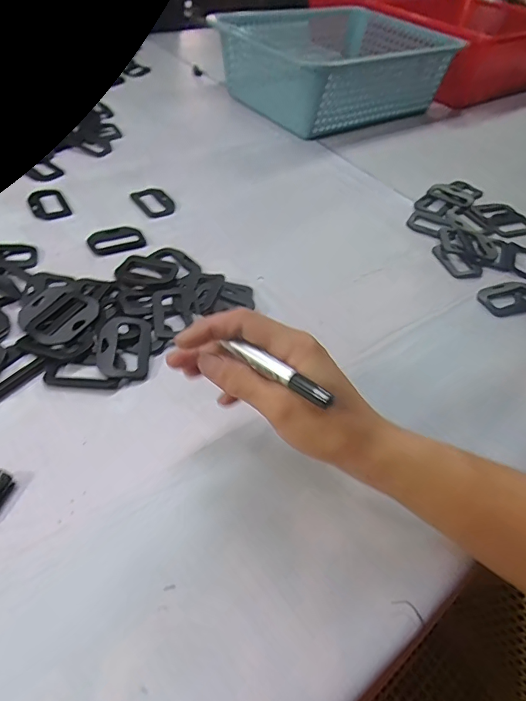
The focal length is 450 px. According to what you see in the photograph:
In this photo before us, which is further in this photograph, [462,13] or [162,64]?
[462,13]

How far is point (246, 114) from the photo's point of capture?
30.59 inches

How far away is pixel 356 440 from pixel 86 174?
523mm

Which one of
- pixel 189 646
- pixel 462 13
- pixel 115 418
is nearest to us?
pixel 189 646

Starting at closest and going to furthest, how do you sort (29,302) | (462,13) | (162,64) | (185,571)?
(185,571) → (29,302) → (162,64) → (462,13)

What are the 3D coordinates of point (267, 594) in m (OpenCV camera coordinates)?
(0.003, 0.144, 0.266)

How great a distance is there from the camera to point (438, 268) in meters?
0.520

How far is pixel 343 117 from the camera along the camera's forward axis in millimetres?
725

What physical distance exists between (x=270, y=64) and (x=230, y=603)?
72.4cm

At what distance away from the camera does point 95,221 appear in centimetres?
52.6

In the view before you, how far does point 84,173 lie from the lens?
1.937ft

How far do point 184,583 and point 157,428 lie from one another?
0.112 metres

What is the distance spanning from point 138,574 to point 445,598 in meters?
0.184

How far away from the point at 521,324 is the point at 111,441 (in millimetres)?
406

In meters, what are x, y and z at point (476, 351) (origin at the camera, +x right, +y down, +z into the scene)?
(0.202, 0.001, 0.427)

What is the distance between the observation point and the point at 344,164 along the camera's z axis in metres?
0.675

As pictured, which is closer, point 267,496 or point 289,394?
point 289,394

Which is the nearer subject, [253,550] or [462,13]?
[253,550]

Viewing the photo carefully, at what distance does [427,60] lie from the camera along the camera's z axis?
73.9 centimetres

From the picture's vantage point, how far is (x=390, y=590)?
272 mm

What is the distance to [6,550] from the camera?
0.275 metres

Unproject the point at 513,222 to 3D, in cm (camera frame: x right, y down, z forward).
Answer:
(32.5, -16.6, 58.6)

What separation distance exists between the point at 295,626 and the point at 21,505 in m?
0.188
